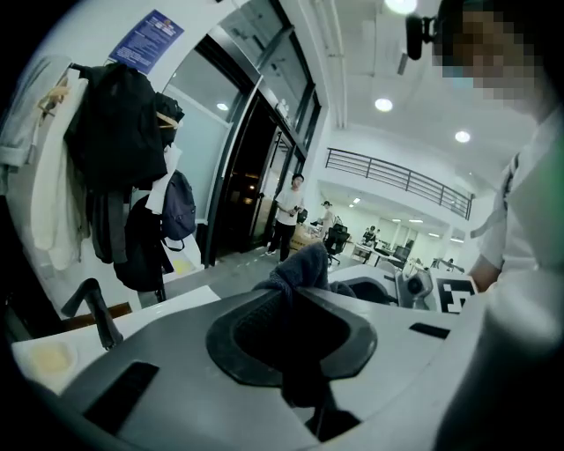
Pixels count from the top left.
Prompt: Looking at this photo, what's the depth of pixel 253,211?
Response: 8ft

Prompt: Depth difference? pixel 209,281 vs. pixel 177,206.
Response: 3ft

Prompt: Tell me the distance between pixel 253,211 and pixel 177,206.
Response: 6ft

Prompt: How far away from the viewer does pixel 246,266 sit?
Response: 7ft

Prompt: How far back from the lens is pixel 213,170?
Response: 5ft

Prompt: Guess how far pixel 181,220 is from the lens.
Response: 2ft

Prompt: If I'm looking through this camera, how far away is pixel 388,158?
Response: 13ft

